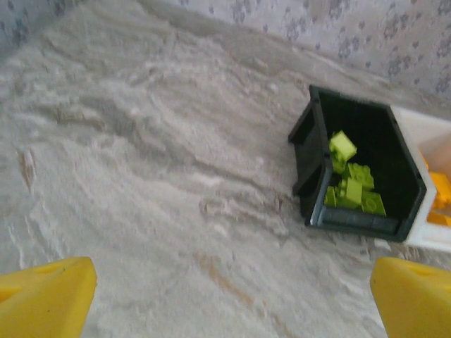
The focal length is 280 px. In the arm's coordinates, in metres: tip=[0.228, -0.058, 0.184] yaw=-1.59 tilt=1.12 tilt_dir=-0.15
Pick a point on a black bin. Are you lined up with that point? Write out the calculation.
Black bin: pixel (368, 123)
Where the gripper would land, going straight down: (178, 337)
Gap right in the picture ≈ 0.231 m
Gap up in the picture ≈ 0.262 m
Picture right, in the arm's axes = (cos(yaw), sin(yaw)) = (cos(-1.59), sin(-1.59)) = (-0.019, -1.000)
Picture up, in the arm's axes = (-sin(yaw), cos(yaw)) = (1.000, -0.019)
Move = gap right × picture right + gap up × picture up = 0.231 × (-0.019, -1.000) + 0.262 × (1.000, -0.019) = (0.258, -0.236) m
Goal = tip + move = (0.228, -0.058) + (0.258, -0.236) = (0.486, -0.294) m
Distance to move = √(0.258² + (-0.236)²) = 0.350 m
Lined up (within 0.02 m)? 0.350 ≥ 0.02, so no
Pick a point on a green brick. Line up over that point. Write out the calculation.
Green brick: pixel (356, 172)
Where the gripper would land, going straight down: (178, 337)
Gap right in the picture ≈ 0.208 m
Gap up in the picture ≈ 0.194 m
Picture right, in the arm's axes = (cos(yaw), sin(yaw)) = (cos(-1.59), sin(-1.59)) = (-0.019, -1.000)
Picture up, in the arm's axes = (-sin(yaw), cos(yaw)) = (1.000, -0.019)
Move = gap right × picture right + gap up × picture up = 0.208 × (-0.019, -1.000) + 0.194 × (1.000, -0.019) = (0.190, -0.212) m
Goal = tip + move = (0.228, -0.058) + (0.190, -0.212) = (0.418, -0.270) m
Distance to move = √(0.190² + (-0.212)²) = 0.285 m
Lined up before the move (within 0.02 m)? 0.285 ≥ 0.02, so no
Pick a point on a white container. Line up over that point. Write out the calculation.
White container: pixel (426, 134)
Where the gripper would land, going straight down: (178, 337)
Gap right in the picture ≈ 0.322 m
Gap up in the picture ≈ 0.259 m
Picture right, in the arm's axes = (cos(yaw), sin(yaw)) = (cos(-1.59), sin(-1.59)) = (-0.019, -1.000)
Picture up, in the arm's axes = (-sin(yaw), cos(yaw)) = (1.000, -0.019)
Move = gap right × picture right + gap up × picture up = 0.322 × (-0.019, -1.000) + 0.259 × (1.000, -0.019) = (0.253, -0.327) m
Goal = tip + move = (0.228, -0.058) + (0.253, -0.327) = (0.481, -0.385) m
Distance to move = √(0.253² + (-0.327)²) = 0.413 m
Lined up before the move (within 0.02 m)? 0.413 ≥ 0.02, so no
